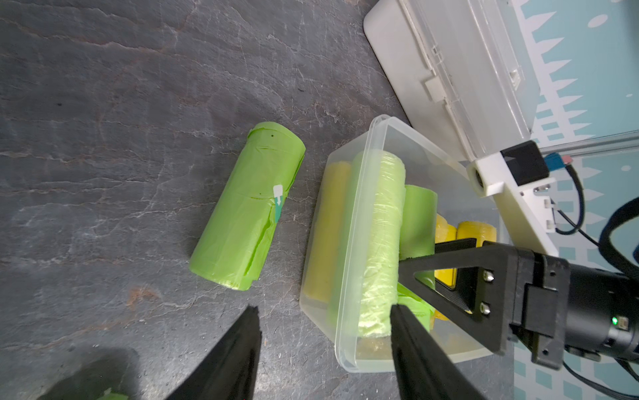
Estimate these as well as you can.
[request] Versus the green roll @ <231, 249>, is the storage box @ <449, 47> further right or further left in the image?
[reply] right
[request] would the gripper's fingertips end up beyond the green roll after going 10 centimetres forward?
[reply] yep
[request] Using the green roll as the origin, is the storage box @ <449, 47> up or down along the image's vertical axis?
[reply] up
